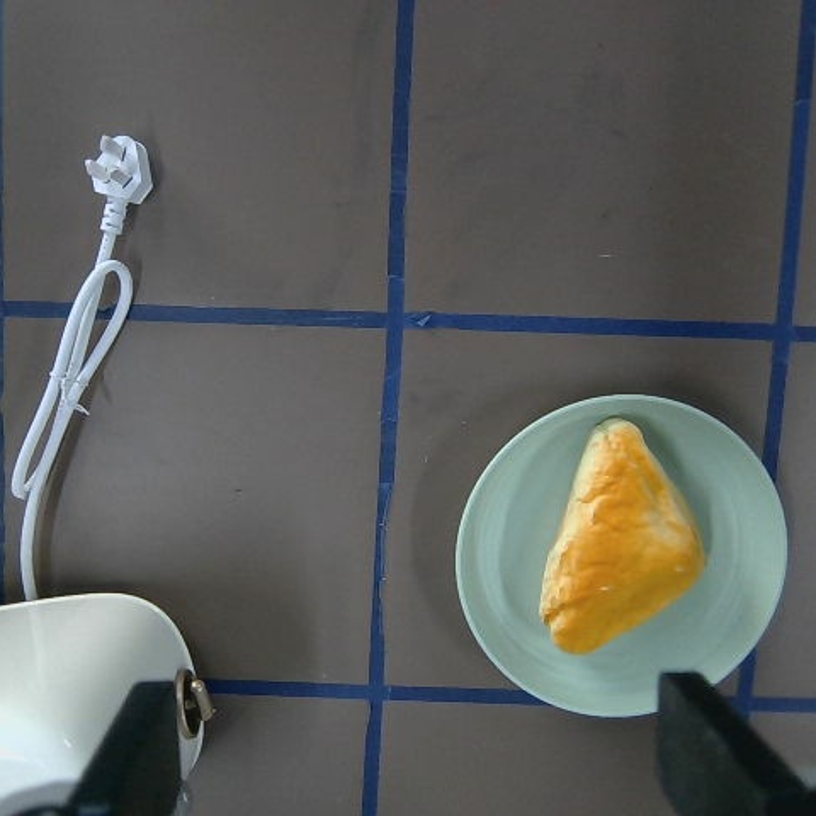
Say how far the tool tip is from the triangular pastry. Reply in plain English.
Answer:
Measured at the fingertips, my distance to the triangular pastry is 317mm.
